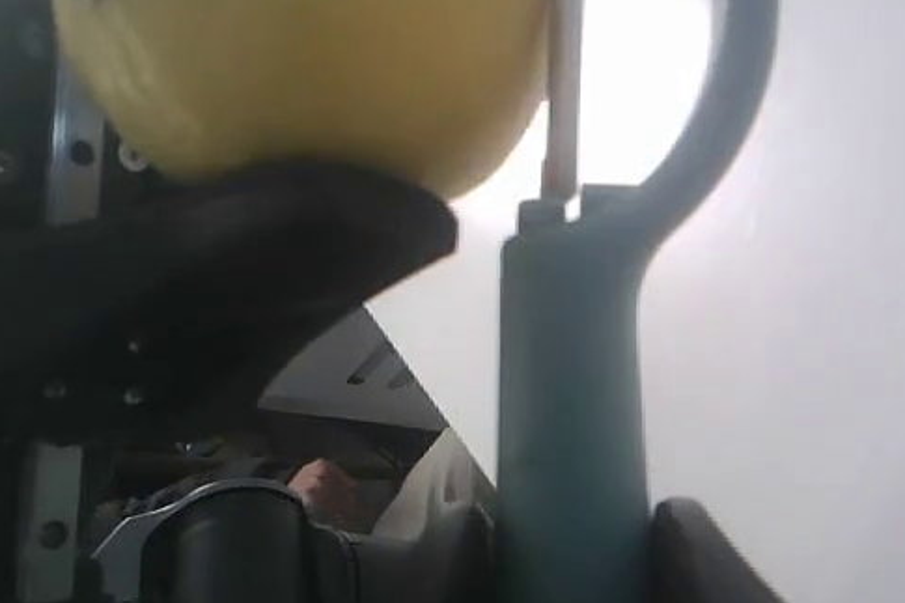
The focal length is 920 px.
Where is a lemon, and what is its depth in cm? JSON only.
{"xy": [234, 42], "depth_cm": 9.2}
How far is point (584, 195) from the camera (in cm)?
11.7
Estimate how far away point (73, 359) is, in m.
0.13
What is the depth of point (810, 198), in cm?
38.9
